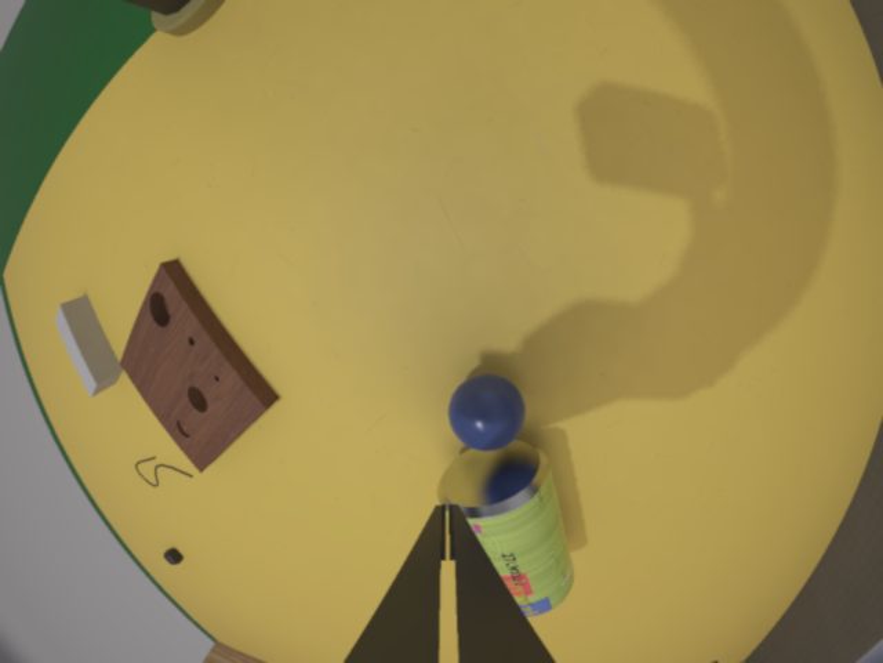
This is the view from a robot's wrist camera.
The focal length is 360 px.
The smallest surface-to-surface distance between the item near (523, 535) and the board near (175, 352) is 0.13 m.
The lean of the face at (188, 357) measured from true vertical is 90°.
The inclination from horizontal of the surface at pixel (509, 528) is 15°.
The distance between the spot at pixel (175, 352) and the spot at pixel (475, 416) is 0.24 m.
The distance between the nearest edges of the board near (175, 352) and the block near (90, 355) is 0.04 m.
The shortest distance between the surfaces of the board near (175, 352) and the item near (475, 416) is 0.13 m.
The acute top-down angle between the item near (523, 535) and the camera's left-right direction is 70°.
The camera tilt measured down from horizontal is 69°.
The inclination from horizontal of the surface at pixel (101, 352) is 90°.
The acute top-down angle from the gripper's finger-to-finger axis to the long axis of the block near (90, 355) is 58°.
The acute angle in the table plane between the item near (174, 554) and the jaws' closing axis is 35°.
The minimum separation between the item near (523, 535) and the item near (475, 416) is 0.01 m.
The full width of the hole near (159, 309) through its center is 0.03 m.
